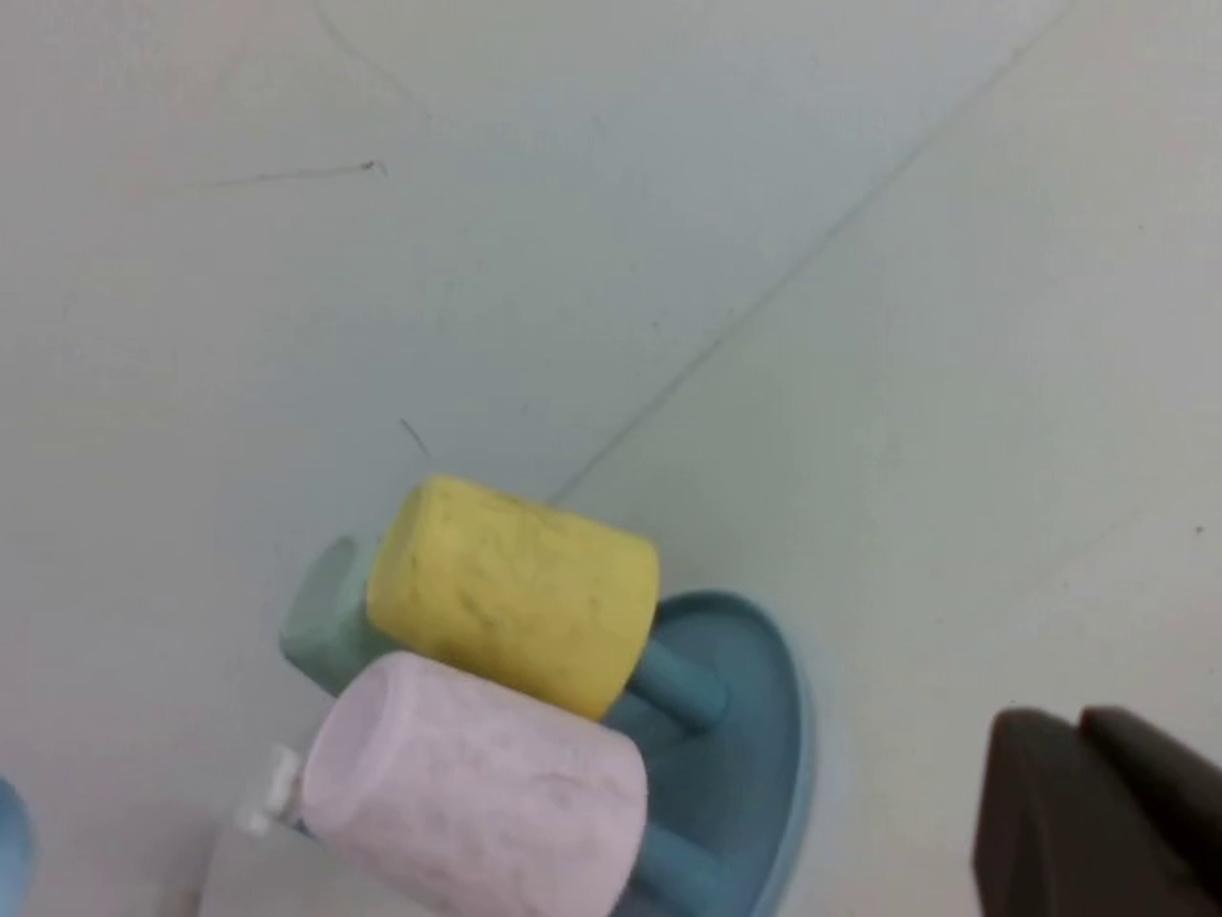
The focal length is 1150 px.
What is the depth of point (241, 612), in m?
0.723
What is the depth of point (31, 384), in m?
0.607
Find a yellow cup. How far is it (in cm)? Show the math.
Location: (531, 597)
Edges: (385, 540), (645, 639)
Apparent span = sqrt((645 - 385)^2 + (639 - 540)^2) = 278 px
Actual span ≈ 9.5 cm
Distance from the camera = focal length * actual span / apparent span = 1150 * 9.5 / 278 = 39.3 cm
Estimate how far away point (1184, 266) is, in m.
0.385
